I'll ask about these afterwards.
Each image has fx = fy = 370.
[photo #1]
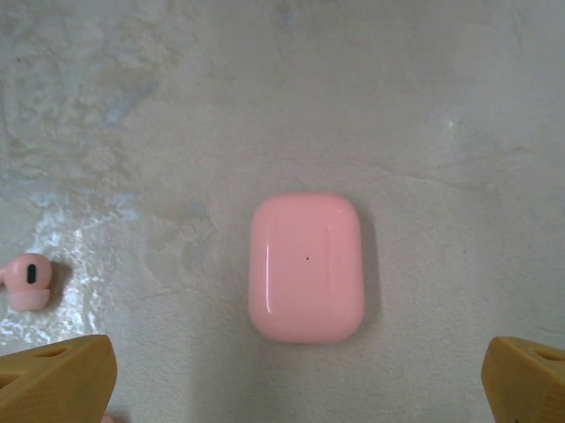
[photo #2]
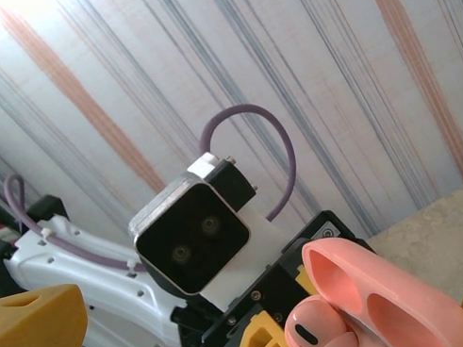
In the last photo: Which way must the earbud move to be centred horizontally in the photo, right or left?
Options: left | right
left

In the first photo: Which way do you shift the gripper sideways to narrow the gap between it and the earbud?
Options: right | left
left

